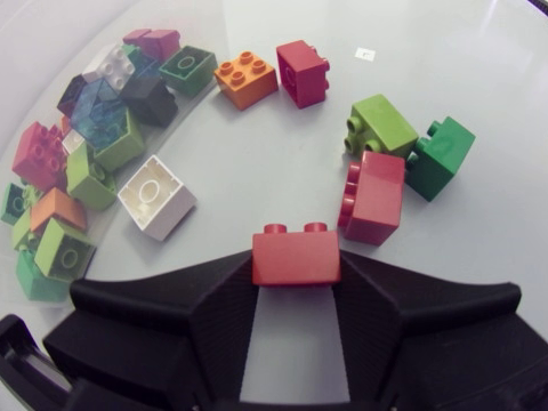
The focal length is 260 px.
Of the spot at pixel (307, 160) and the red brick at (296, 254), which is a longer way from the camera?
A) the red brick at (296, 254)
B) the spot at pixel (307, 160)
B
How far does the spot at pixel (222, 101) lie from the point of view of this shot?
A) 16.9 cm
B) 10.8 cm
A
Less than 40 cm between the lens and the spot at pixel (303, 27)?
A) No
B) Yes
B
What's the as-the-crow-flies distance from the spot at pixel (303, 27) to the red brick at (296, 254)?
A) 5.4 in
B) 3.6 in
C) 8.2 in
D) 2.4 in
C
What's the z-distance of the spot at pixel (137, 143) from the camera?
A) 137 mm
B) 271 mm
A
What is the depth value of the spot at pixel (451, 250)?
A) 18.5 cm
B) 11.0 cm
B
